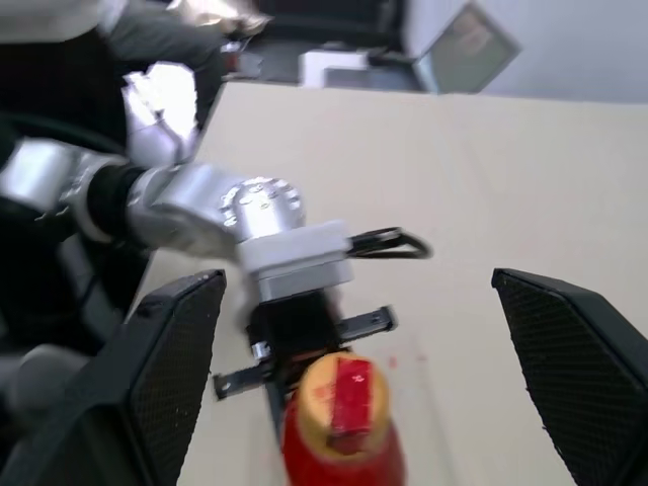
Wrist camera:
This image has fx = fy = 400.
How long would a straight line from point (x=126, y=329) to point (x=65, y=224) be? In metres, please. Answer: I get 0.297 m.
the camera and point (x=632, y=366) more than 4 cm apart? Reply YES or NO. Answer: YES
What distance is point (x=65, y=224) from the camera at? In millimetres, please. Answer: Depth: 313 mm.
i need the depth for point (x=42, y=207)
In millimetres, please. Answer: I'd estimate 293 mm.
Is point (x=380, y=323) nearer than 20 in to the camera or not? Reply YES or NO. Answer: YES
